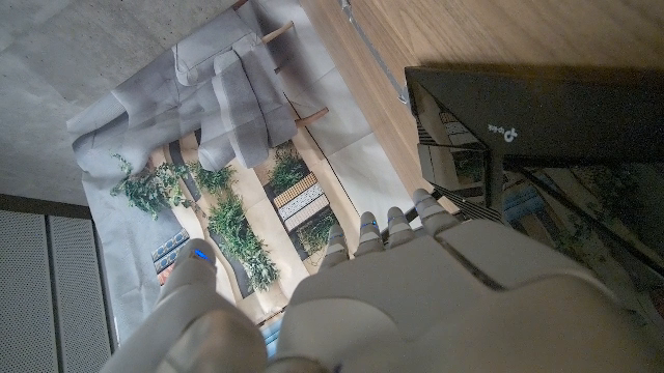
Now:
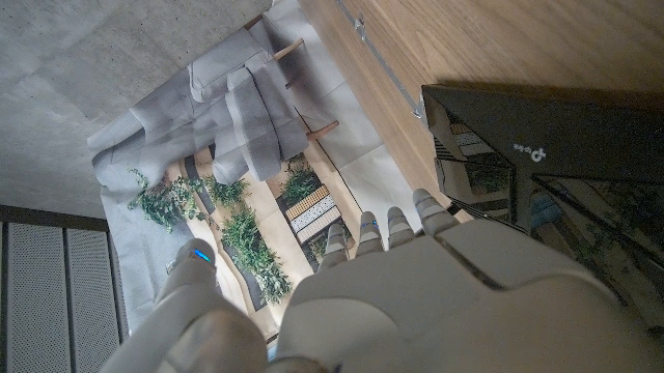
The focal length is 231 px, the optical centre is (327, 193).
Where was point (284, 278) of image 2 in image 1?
[272, 265]
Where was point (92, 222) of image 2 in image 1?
[74, 208]
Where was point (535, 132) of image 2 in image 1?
[508, 111]
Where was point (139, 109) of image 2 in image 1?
[121, 91]
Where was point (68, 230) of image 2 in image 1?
[51, 217]
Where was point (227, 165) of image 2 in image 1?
[213, 151]
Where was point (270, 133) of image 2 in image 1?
[258, 119]
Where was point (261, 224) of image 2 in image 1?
[248, 211]
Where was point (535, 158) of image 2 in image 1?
[508, 138]
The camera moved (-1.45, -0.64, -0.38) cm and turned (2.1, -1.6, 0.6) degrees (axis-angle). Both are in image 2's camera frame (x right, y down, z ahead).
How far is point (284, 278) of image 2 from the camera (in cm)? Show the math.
In image 1: (272, 265)
Lens distortion: small, but non-square pixels can throw off triangulation
Depth ~ 60.3 cm
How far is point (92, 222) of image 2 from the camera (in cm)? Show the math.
In image 1: (74, 208)
Lens distortion: small
Corrected for the turn = (74, 208) rotated by (-2.1, 1.6, -0.6) degrees = (87, 219)
Shift in x = 87 - 92 = -5 px, too small to triangulate
Depth ~ 138.3 cm
